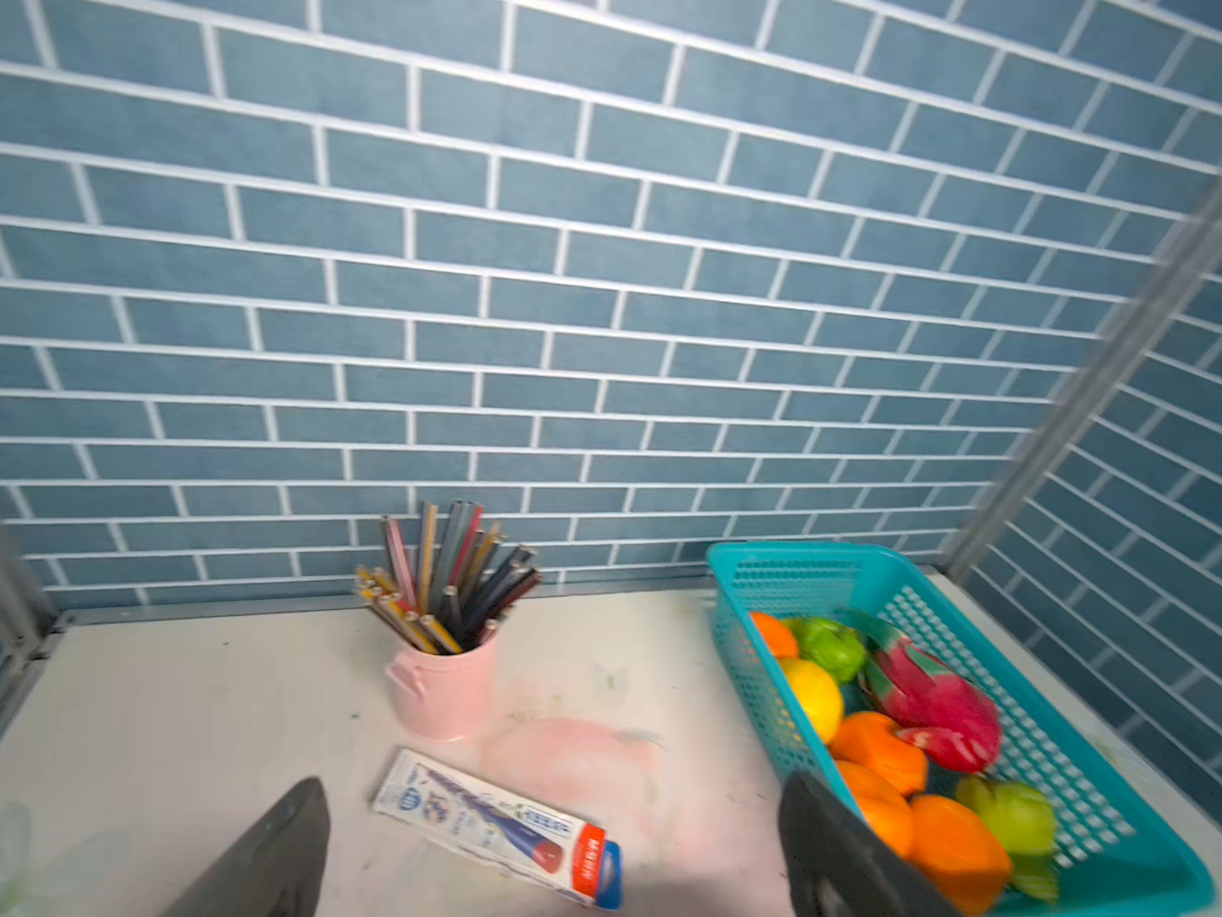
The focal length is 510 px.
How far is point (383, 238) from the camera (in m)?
0.407
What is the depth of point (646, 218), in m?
0.440
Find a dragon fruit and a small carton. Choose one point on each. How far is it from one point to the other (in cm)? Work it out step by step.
Dragon fruit: at (948, 717), depth ≈ 47.1 cm
Small carton: at (480, 819), depth ≈ 40.8 cm
Offset across the image ≈ 42.5 cm
Depth offset = 47.1 - 40.8 = 6.3 cm
Total distance = √(offset across the image² + depth offset²) = √(42.5² + 6.3²) = 43.0 cm
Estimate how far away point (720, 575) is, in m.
0.533
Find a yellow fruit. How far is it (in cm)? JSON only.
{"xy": [816, 689], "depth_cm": 48.2}
